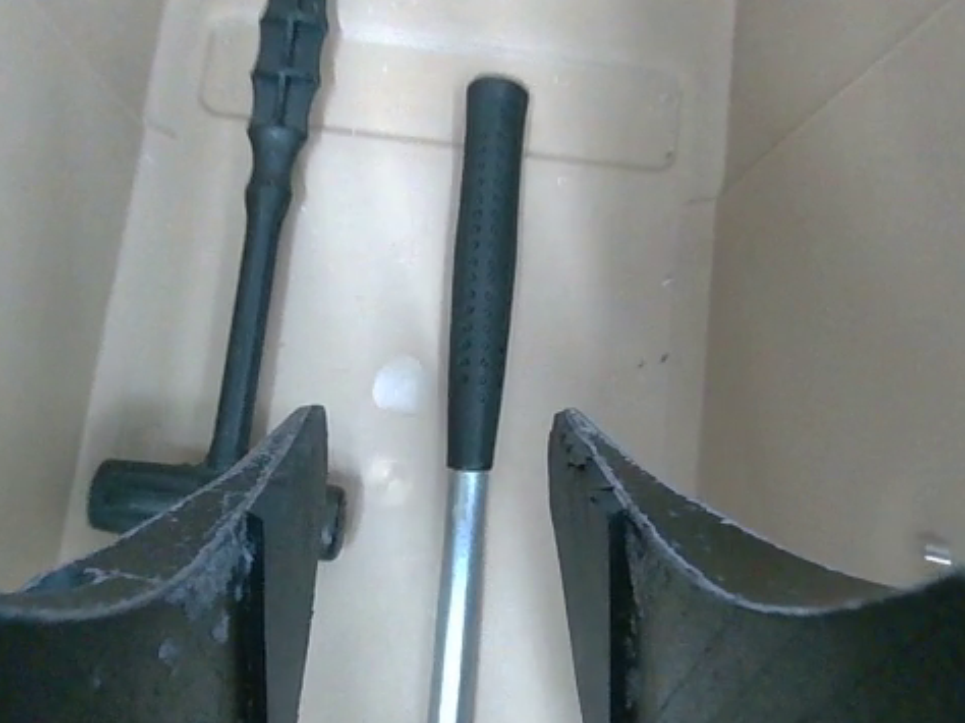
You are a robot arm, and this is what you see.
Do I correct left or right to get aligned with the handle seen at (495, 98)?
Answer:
Right.
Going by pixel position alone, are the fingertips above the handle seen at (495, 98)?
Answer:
No.
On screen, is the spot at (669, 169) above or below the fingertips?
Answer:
Above.
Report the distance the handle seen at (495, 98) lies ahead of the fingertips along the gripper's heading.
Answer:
14.0 centimeters.
